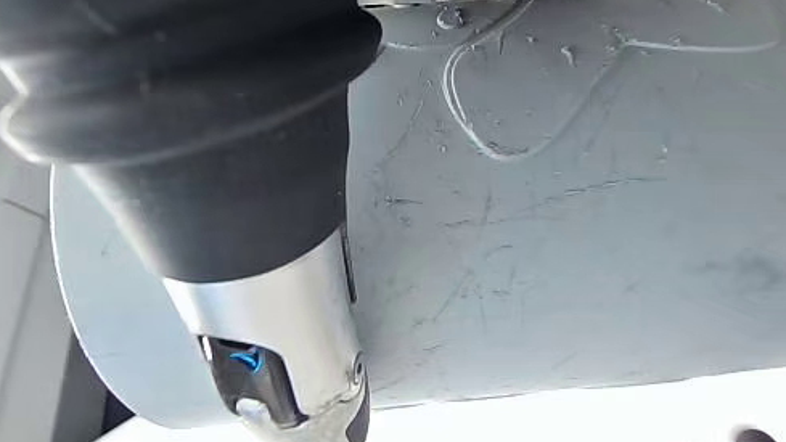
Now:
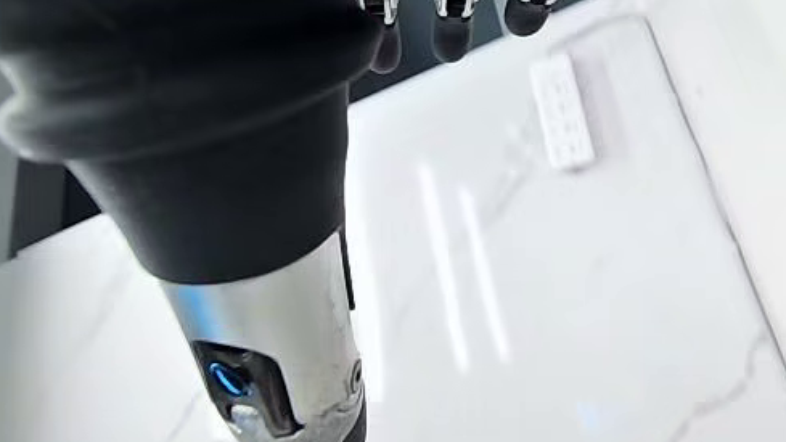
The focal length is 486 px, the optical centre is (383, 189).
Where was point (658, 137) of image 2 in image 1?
hidden
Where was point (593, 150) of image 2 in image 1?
hidden
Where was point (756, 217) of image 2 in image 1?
out of view
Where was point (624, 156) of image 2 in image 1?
hidden
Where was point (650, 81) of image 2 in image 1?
hidden
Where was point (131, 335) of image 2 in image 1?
out of view
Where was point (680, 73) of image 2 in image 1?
hidden
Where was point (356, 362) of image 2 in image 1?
on the gripper
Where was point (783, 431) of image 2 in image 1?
out of view
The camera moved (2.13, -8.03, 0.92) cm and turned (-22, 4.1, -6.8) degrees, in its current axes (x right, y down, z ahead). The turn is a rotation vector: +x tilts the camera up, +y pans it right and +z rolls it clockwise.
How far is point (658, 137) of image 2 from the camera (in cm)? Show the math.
In image 1: hidden, so can't triangulate
Depth ≈ 76.6 cm
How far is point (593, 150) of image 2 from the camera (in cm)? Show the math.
In image 1: hidden, so can't triangulate
Depth ≈ 80.6 cm
